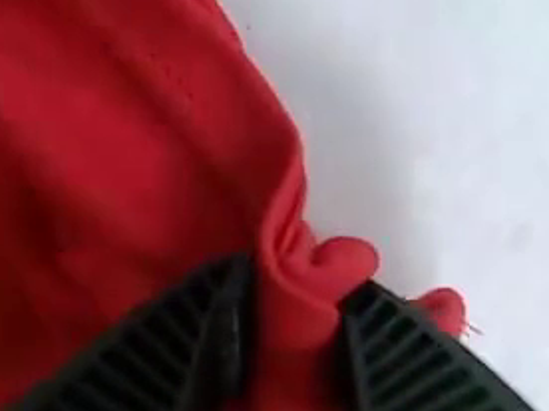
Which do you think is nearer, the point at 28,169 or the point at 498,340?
the point at 28,169

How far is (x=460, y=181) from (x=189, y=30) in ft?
0.207

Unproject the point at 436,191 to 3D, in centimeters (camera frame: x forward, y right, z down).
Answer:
(17.6, 3.2, -0.3)

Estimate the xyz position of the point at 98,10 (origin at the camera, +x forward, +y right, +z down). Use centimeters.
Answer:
(14.6, -2.8, -3.2)

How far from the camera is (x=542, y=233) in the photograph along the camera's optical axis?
6.99 inches

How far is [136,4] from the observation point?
0.145m

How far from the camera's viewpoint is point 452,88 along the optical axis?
0.550 feet

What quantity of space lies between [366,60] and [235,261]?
2.12 inches

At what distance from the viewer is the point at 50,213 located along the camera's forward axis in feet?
0.509

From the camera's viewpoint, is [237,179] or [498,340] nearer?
[237,179]

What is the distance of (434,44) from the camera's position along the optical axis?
0.165 m

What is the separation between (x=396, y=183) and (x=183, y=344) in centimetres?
7.3

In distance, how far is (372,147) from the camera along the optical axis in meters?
0.173

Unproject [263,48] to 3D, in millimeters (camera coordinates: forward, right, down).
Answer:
(167, -2, -30)

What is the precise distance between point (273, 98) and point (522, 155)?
0.180ft

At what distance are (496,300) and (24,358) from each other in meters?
0.093

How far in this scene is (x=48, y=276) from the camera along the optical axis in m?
0.160

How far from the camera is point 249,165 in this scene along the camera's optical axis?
0.150 meters

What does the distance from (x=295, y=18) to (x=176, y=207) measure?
0.138ft

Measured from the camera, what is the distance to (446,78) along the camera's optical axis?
167 millimetres

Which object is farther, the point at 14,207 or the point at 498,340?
the point at 498,340
